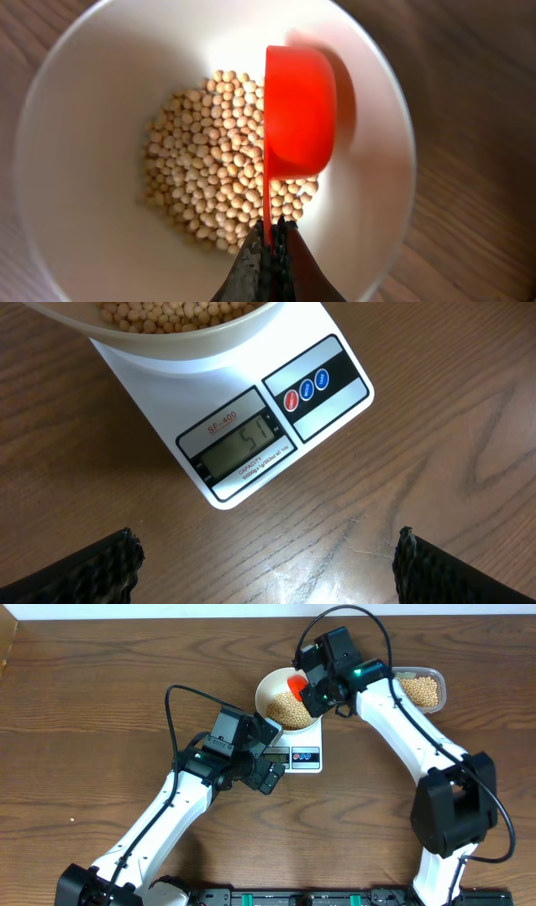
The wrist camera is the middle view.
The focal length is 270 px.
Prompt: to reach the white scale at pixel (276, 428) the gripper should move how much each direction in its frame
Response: Right: 6 millimetres / up: 1 millimetre / forward: 116 millimetres

